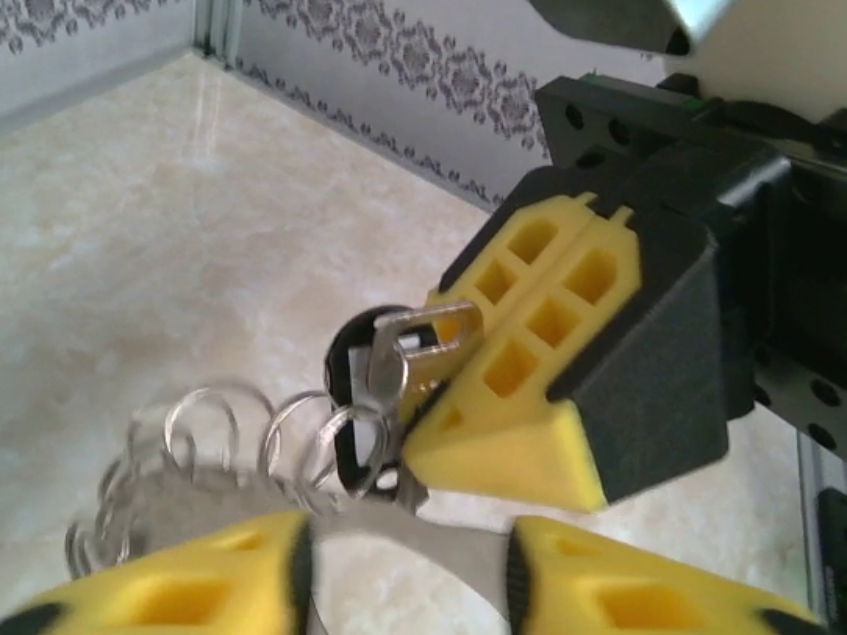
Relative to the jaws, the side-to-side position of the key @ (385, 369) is 0.5 cm left.
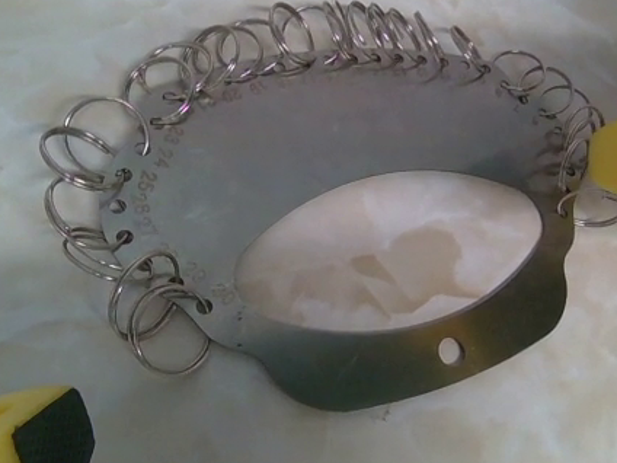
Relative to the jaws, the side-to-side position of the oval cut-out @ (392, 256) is 0.6 cm right.
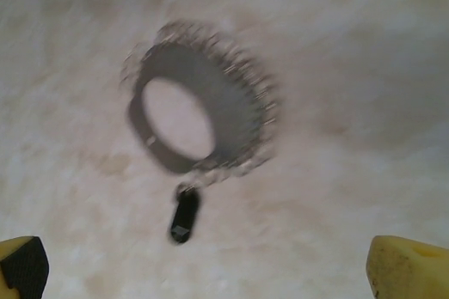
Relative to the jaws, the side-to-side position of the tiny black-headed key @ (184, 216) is 1.8 cm left.
